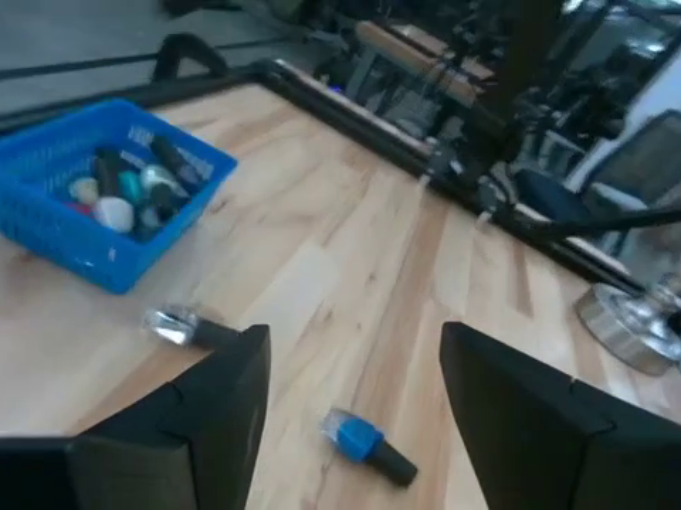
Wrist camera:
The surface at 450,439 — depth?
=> That's 13.3 in.
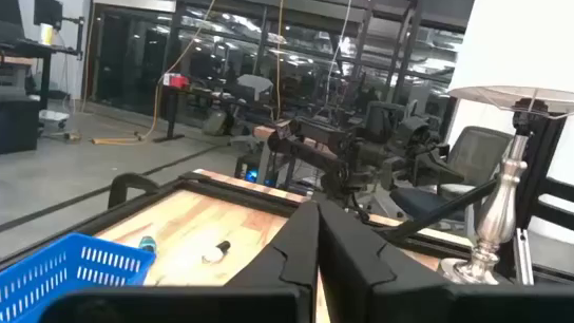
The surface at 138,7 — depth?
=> That's 195.4 in.
